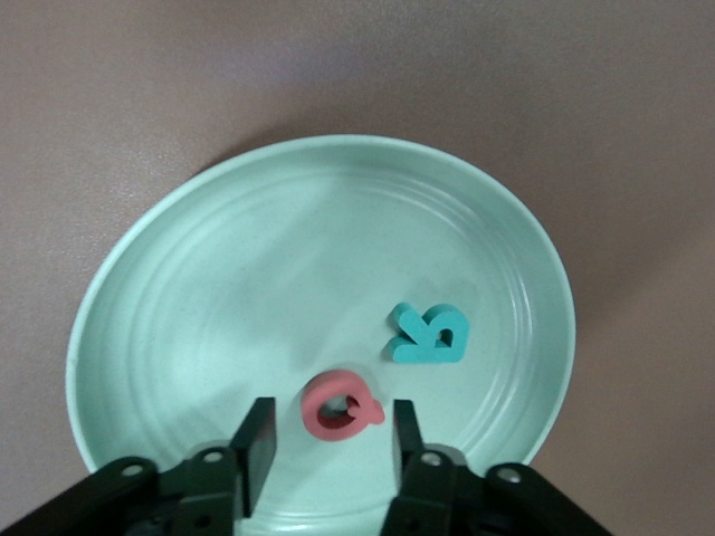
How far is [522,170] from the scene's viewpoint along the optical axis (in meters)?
0.184

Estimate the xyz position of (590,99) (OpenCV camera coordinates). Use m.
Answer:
(0.096, -0.073, 0.180)

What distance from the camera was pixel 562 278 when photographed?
171 millimetres

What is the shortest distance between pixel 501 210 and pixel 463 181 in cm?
1.9

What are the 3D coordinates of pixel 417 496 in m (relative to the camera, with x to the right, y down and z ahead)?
(0.012, 0.049, 0.095)

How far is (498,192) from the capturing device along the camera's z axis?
0.505 ft

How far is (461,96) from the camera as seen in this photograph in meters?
0.169

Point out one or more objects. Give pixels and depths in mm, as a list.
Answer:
- teal letter (426, 334): 187 mm
- pink-red letter (341, 407): 199 mm

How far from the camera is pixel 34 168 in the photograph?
0.148 metres

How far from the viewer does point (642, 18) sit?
174mm

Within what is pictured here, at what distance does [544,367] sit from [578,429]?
7.7 cm

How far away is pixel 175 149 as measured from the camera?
0.155 meters

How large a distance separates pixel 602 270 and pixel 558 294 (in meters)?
0.052

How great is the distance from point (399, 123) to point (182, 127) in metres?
0.080

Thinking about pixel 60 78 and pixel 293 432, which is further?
pixel 293 432

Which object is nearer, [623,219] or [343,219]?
[343,219]

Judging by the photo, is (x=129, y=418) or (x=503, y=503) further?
(x=129, y=418)

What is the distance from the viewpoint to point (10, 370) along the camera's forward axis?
168 mm
